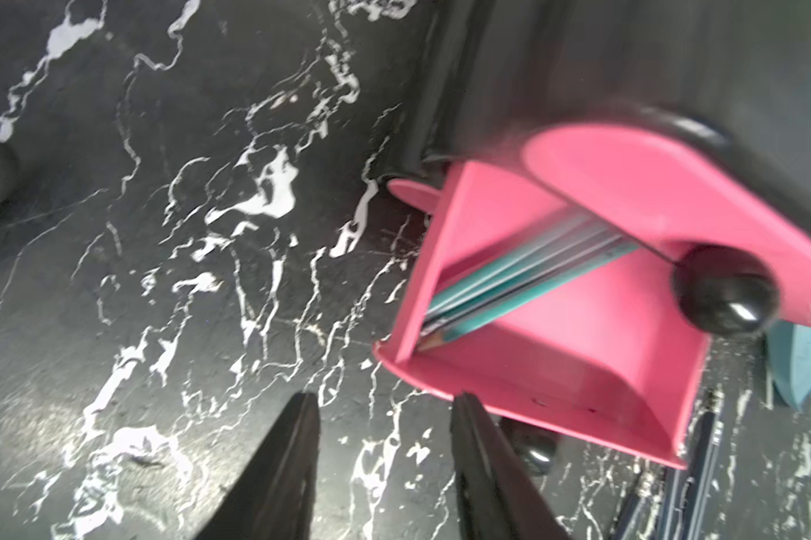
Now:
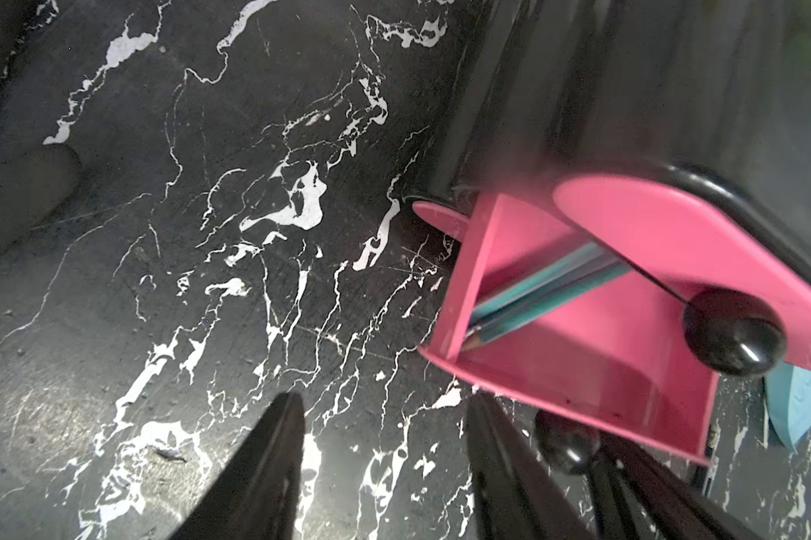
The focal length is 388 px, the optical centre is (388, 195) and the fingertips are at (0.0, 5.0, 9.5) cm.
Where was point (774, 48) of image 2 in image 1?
out of view
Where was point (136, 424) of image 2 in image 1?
[107, 432]
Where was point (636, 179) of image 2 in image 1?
[608, 126]
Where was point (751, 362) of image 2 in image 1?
[743, 320]
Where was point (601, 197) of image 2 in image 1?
[571, 150]
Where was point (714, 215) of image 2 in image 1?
[695, 160]
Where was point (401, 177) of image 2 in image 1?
[376, 156]
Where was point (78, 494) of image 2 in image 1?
[49, 508]
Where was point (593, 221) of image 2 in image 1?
[565, 178]
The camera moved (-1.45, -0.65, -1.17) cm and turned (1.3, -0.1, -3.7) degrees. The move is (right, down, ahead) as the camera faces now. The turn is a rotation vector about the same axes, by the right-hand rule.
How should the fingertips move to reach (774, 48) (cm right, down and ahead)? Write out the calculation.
Same point in image 1: out of view, so can't triangulate
Depth ~ 11.5 cm
Right of the camera ~ 11.5 cm
Down from the camera ~ -4.1 cm
From the fingertips = (right, down, depth) - fingertips = (11.5, -4.1, 11.5) - (0.0, 5.0, 9.5) = (11.5, -9.1, 2.0) cm
Is that point where the fingertips would close? no
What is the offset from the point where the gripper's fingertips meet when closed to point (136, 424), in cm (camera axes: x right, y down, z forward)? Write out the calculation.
Same point in image 1: (107, 432)
Lens distortion: small
Without the rotation = (107, 432) rotated by (-1.3, 0.1, 3.7) degrees = (89, 425)
Disparity in x = 89 - 136 = -47 px
Pixels from centre = 89 - 388 = -299 px
Depth = (focal length * move right - pixels from centre * move ahead) / disparity = (388 * (-1.45) - (-299) * (-1.17)) / (-47) = (-562.6 - 349.83) / (-47) = -912.43 / (-47) = 19.4 cm
Right of the camera ~ -12.6 cm
Down from the camera ~ 10.8 cm
From the fingertips = (right, down, depth) - fingertips = (-12.6, 10.8, 19.4) - (0.0, 5.0, 9.5) = (-12.6, 5.8, 9.9) cm
Is that point where the fingertips would close? no
